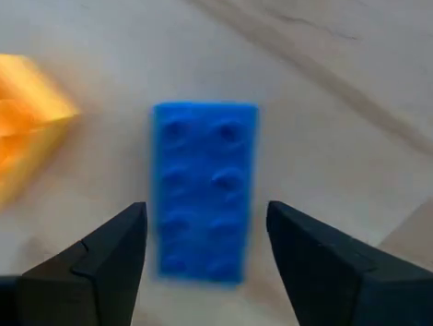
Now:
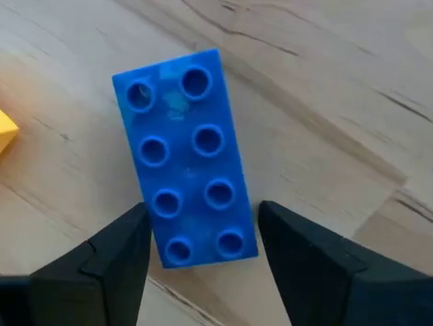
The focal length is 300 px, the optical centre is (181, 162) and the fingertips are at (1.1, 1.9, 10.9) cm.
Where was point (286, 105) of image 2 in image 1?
[338, 91]
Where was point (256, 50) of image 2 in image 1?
[313, 36]
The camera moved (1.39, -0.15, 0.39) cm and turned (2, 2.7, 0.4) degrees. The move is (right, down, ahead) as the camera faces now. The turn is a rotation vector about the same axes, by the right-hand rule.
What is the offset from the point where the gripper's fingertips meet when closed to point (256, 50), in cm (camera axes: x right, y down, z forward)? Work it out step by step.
In image 1: (313, 36)
Lens distortion: small
With the camera's turn undone = (313, 36) rotated by (-2, -2.7, -0.4) degrees = (294, 50)
Shift in x = 294 - 256 = 38 px
Pixels from centre = 294 - 181 = 113 px
Depth = (focal length * move right - pixels from centre * move ahead) / shift = (300 * 1.39 - 113 * 0.39) / 38 = (417 - 44.07) / 38 = 372.93 / 38 = 9.8 cm
Right of the camera = (x - centre x) * depth / focal length = (256 - 181) * 9.8 / 300 = 2.5 cm
Down from the camera = (y - centre y) * depth / focal length = (50 - 162) * 9.8 / 300 = -3.7 cm
Offset = (right, down, depth) - fingertips = (2.5, -3.7, 9.8) - (1.1, 1.9, 10.9) = (1.4, -5.6, -1.1) cm
If I closed now, would that point be between the fingertips? no
